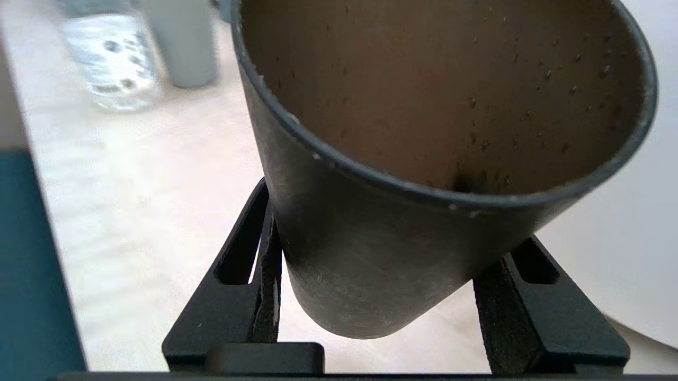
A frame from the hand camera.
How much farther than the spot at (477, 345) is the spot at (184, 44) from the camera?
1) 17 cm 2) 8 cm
1) 17 cm
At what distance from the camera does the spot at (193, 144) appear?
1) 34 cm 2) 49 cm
1) 34 cm
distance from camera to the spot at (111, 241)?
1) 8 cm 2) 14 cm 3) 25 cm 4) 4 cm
3) 25 cm
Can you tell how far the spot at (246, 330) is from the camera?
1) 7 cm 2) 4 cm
1) 7 cm
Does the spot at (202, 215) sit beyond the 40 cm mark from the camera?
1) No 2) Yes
1) No
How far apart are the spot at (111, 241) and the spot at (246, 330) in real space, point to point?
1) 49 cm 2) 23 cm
2) 23 cm
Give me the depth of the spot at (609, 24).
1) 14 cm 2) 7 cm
2) 7 cm
